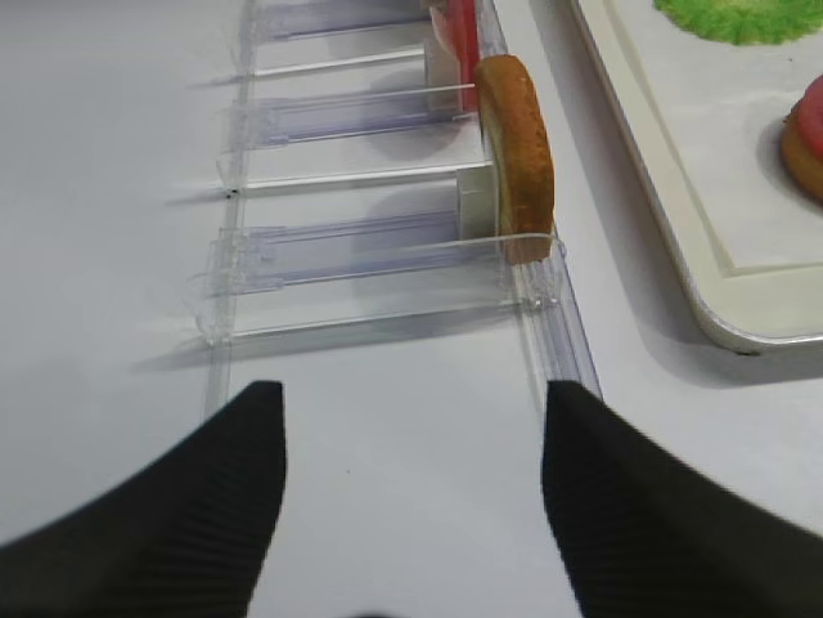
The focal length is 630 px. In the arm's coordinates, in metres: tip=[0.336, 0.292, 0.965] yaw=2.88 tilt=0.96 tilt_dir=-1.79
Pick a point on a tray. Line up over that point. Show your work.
Tray: at (761, 309)
Spot straight below the gripper: (440, 568)
Error right in the picture ≈ 0.161 m
Error up in the picture ≈ 0.113 m
Picture right, in the arm's axes = (cos(yaw), sin(yaw)) = (cos(2.88), sin(2.88)) = (-0.966, 0.259)
Picture up, in the arm's axes = (-sin(yaw), cos(yaw)) = (-0.259, -0.966)
Move = error right × picture right + error up × picture up = 0.161 × (-0.966, 0.259) + 0.113 × (-0.259, -0.966) = (-0.185, -0.067) m
New position = tip + move = (0.336, 0.292) + (-0.185, -0.067) = (0.151, 0.225) m
Distance to move = √((-0.185)² + (-0.067)²) = 0.197 m
Lined up before the move (within 0.02 m)? 0.197 ≥ 0.02, so no
